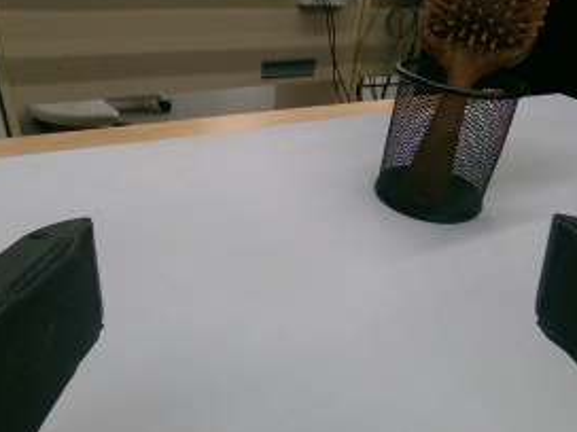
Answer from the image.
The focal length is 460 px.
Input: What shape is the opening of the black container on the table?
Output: Round
Input: How far do you reckon the point at column 68, row 109 is from the cup at pixel column 444, row 151, in inches? Reply in plain English.
Output: It's about 72.7 in.
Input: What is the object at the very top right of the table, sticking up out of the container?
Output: It is a brown wooden hairbrush.
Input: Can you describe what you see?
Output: A wooden hairbrush stands in a black mesh cup on a white tabletop, with dark gripper fingers at the left and right edges.
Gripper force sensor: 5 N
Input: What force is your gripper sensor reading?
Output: 5 N
Input: Check: the cup at pixel column 444, row 151 nearer than 30 in to camera? Reply YES or NO.
Output: YES
Input: What's the camera's distance to the point at column 170, row 198, in inches? Reply in plain English.
Output: About 13.2 in.
